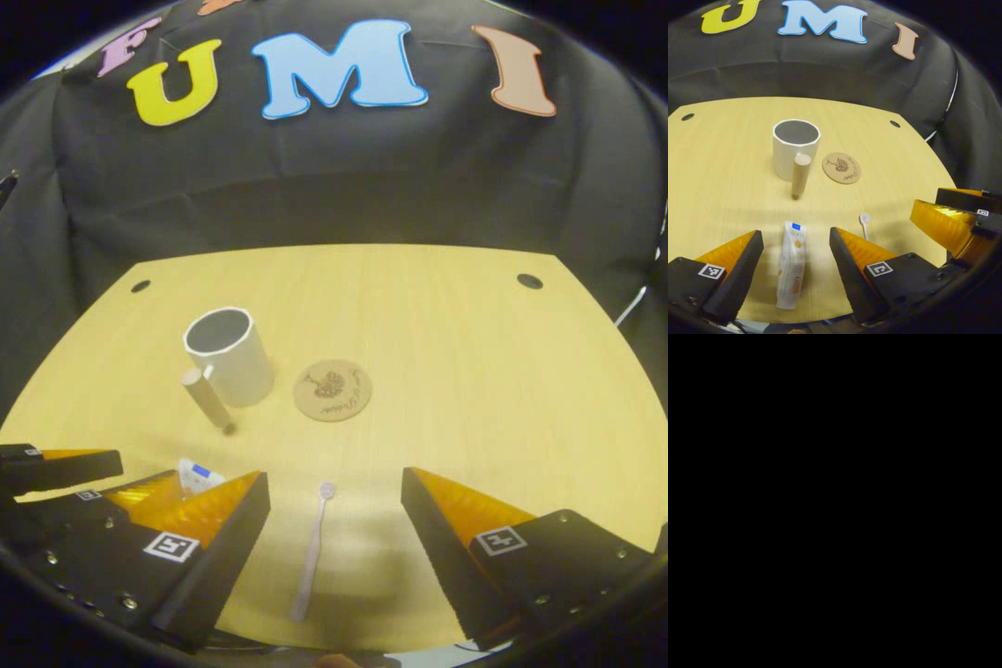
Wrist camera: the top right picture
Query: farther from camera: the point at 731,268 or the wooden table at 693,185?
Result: wooden table at 693,185
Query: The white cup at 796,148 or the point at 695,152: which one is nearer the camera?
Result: white cup at 796,148
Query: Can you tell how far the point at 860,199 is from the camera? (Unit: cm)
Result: 25.8
